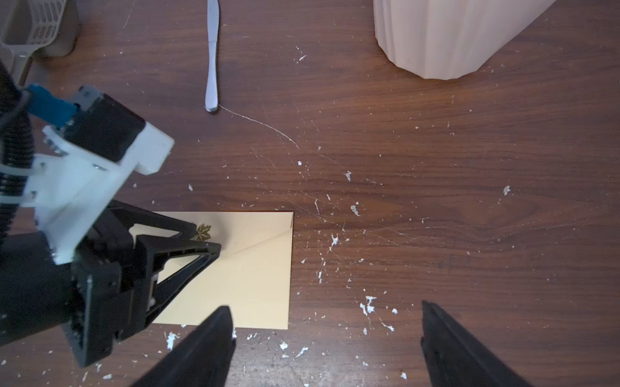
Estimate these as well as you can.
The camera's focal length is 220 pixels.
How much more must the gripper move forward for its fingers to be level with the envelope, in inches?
4.4 inches
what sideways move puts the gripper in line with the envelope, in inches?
Left 3.1 inches
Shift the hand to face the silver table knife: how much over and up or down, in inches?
Left 6.8 inches, up 6.8 inches
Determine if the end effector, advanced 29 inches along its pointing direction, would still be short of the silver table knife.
No
